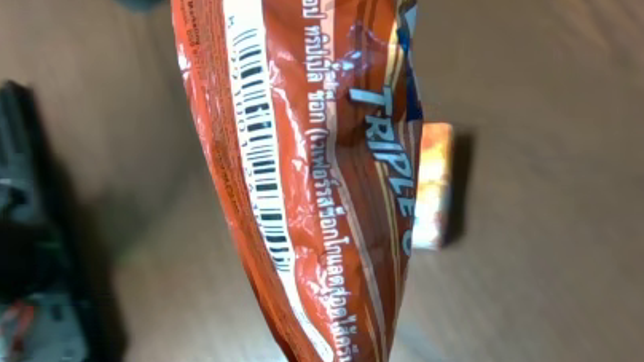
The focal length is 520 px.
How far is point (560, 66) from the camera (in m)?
0.32
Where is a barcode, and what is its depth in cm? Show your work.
Pixel: (249, 62)
Endpoints: (243, 30), (274, 264)
Size in the image = sqrt((274 - 243)**2 + (264 - 30)**2) = 236 px
True size ~ 3.4 cm
Depth = focal length * true size / size in the image = 520 * 3.4 / 236 = 7.5 cm
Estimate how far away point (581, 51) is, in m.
0.32
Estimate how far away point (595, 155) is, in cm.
29.6
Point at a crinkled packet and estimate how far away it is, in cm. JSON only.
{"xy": [295, 15], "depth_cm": 6.9}
